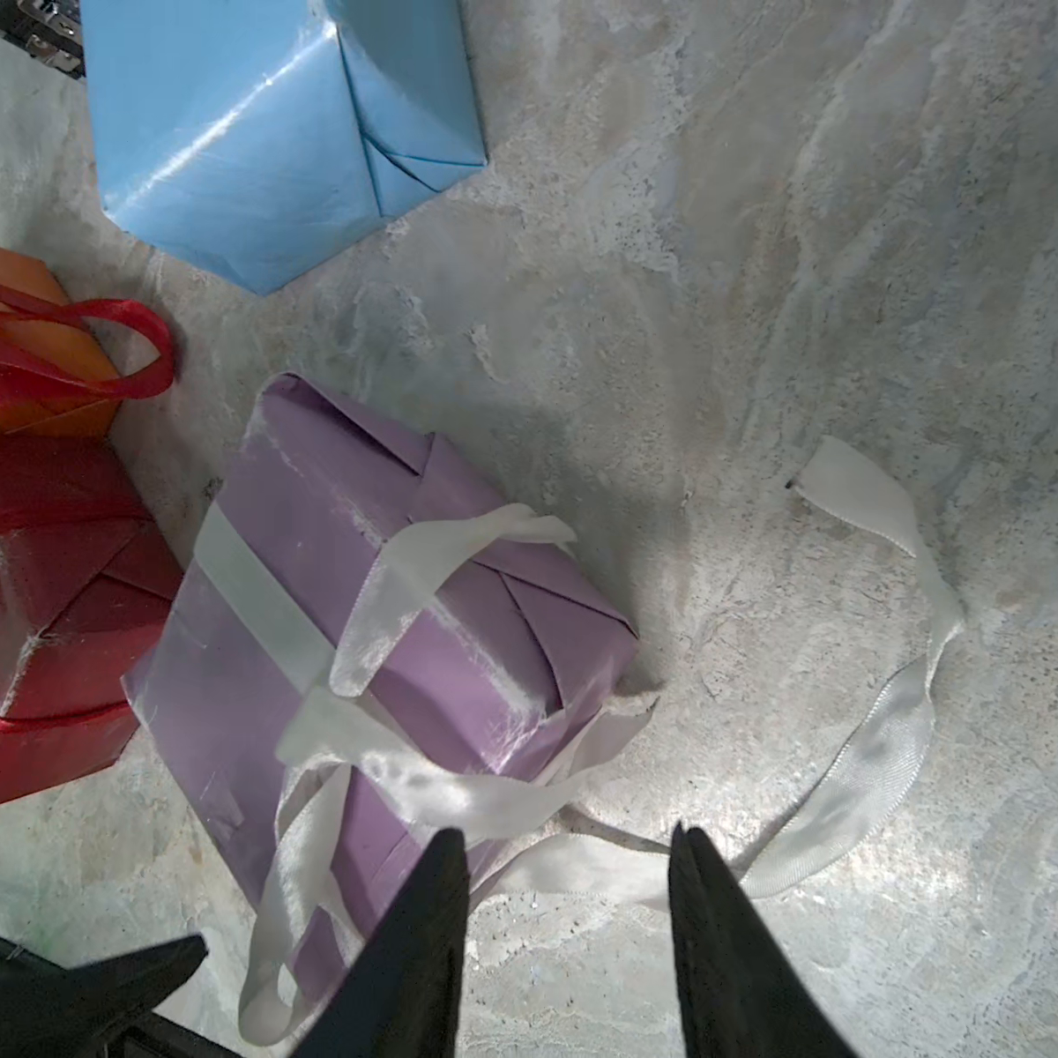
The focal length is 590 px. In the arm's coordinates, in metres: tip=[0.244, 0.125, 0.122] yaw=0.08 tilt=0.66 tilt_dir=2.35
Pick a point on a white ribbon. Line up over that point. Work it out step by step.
White ribbon: pixel (342, 733)
Going straight down, the gripper lands at: (717, 690)
Error right in the image ≈ -0.083 m
Error up in the image ≈ -0.002 m
Image right, in the arm's axes = (cos(yaw), sin(yaw)) = (cos(0.08), sin(0.08)) = (0.997, 0.080)
Image up, in the arm's axes = (-sin(yaw), cos(yaw)) = (-0.080, 0.997)
Move = error right × image right + error up × image up = -0.083 × (0.997, 0.080) + (-0.002) × (-0.080, 0.997) = (-0.083, -0.009) m
Target = tip + move = (0.244, 0.125) + (-0.083, -0.009) = (0.161, 0.116) m
Length of the move = √((-0.083)² + (-0.009)²) = 0.083 m
Already lined up (within 0.02 m)? 0.083 ≥ 0.02, so no
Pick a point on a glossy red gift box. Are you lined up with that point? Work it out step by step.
Glossy red gift box: pixel (78, 578)
Going straight down, the gripper lands at: (717, 690)
Error right in the image ≈ -0.301 m
Error up in the image ≈ 0.028 m
Image right, in the arm's axes = (cos(yaw), sin(yaw)) = (cos(0.08), sin(0.08)) = (0.997, 0.080)
Image up, in the arm's axes = (-sin(yaw), cos(yaw)) = (-0.080, 0.997)
Move = error right × image right + error up × image up = -0.301 × (0.997, 0.080) + 0.028 × (-0.080, 0.997) = (-0.302, 0.004) m
Target = tip + move = (0.244, 0.125) + (-0.302, 0.004) = (-0.058, 0.129) m
Length of the move = √((-0.302)² + 0.004²) = 0.302 m
Lined up (within 0.02 m)? 0.302 ≥ 0.02, so no
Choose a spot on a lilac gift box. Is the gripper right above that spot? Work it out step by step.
Lilac gift box: pixel (501, 670)
Going straight down, the gripper lands at: (717, 690)
Error right in the image ≈ -0.040 m
Error up in the image ≈ 0.016 m
Image right, in the arm's axes = (cos(yaw), sin(yaw)) = (cos(0.08), sin(0.08)) = (0.997, 0.080)
Image up, in the arm's axes = (-sin(yaw), cos(yaw)) = (-0.080, 0.997)
Move = error right × image right + error up × image up = -0.040 × (0.997, 0.080) + 0.016 × (-0.080, 0.997) = (-0.041, 0.013) m
Target = tip + move = (0.244, 0.125) + (-0.041, 0.013) = (0.203, 0.138) m
Length of the move = √((-0.041)² + 0.013²) = 0.043 m
Lined up (within 0.02 m)? 0.043 ≥ 0.02, so no
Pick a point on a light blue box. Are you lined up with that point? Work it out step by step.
Light blue box: pixel (284, 119)
Going straight down, the gripper lands at: (717, 690)
Error right in the image ≈ -0.135 m
Error up in the image ≈ 0.183 m
Image right, in the arm's axes = (cos(yaw), sin(yaw)) = (cos(0.08), sin(0.08)) = (0.997, 0.080)
Image up, in the arm's axes = (-sin(yaw), cos(yaw)) = (-0.080, 0.997)
Move = error right × image right + error up × image up = -0.135 × (0.997, 0.080) + 0.183 × (-0.080, 0.997) = (-0.149, 0.172) m
Target = tip + move = (0.244, 0.125) + (-0.149, 0.172) = (0.095, 0.297) m
Length of the move = √((-0.149)² + 0.172²) = 0.228 m
Lined up (within 0.02 m)? 0.228 ≥ 0.02, so no
